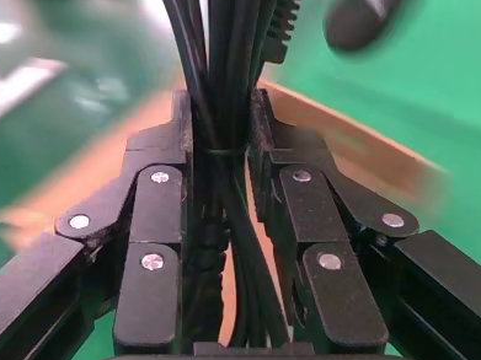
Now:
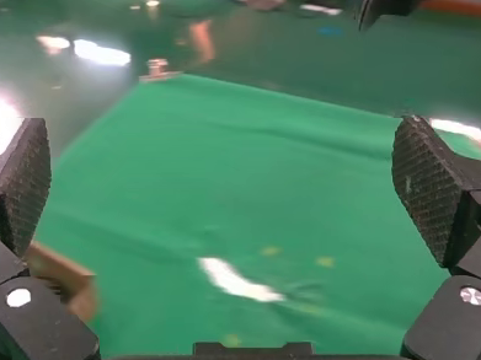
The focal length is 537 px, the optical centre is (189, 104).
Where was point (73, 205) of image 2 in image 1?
[370, 74]
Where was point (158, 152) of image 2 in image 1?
[468, 13]
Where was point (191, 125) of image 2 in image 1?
out of view
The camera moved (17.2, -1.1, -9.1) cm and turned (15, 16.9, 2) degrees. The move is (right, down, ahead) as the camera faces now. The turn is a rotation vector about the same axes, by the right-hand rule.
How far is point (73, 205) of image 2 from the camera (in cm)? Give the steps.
Match in image 1: (370, 74)
Lens distortion: small
Without the rotation = (370, 74) rotated by (-15, -16.9, -2) degrees = (207, 212)
Disparity in x = 207 - 73 = 134 px
Pixels from centre = 207 - 189 = 18 px
Depth = (focal length * move right - pixels from centre * move ahead) / disparity = (537 * 17.2 - 18 * (-9.1)) / 134 = (9236.4 - (-163.8)) / 134 = 9400.2 / 134 = 70.2 cm
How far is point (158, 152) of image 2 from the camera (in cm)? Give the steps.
Match in image 1: (468, 13)
Lens distortion: small
Without the rotation = (468, 13) rotated by (-15, -16.9, -2) degrees = (286, 151)
Disparity in x = 286 - 158 = 128 px
Pixels from centre = 286 - 189 = 97 px
Depth = (focal length * move right - pixels from centre * move ahead) / disparity = (537 * 17.2 - 97 * (-9.1)) / 128 = (9236.4 - (-882.7)) / 128 = 10119.1 / 128 = 79.1 cm
